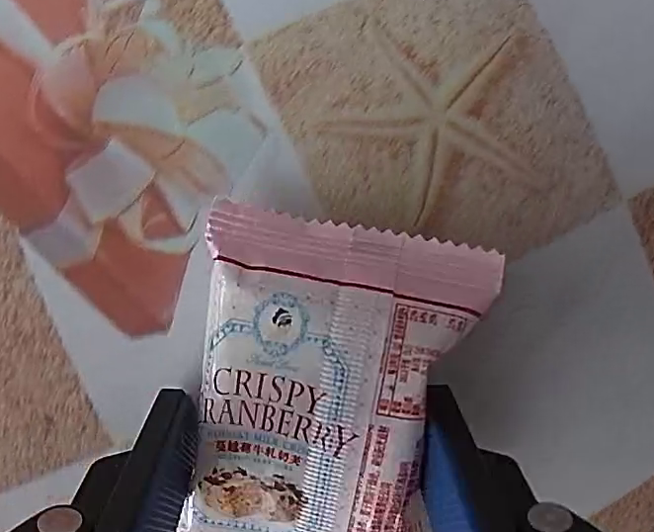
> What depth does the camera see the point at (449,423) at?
10.3 cm
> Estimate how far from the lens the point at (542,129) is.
12.4 cm
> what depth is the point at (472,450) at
9.5 cm
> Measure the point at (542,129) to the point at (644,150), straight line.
2.7 cm
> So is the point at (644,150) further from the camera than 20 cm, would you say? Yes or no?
no
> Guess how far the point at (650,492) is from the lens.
12.9 cm
